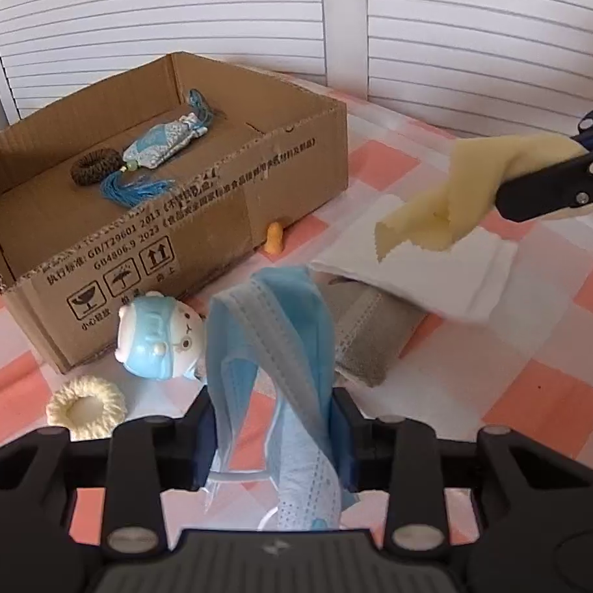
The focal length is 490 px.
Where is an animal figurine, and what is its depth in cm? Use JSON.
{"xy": [158, 341], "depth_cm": 24.0}
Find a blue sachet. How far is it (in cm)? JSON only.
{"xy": [168, 145], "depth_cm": 39.5}
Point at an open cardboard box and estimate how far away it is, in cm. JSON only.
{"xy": [177, 230], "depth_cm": 27.4}
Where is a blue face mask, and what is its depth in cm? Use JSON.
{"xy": [281, 328], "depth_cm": 12.1}
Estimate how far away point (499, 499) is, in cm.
6.9
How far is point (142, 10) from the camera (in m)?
0.612
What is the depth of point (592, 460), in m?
0.197
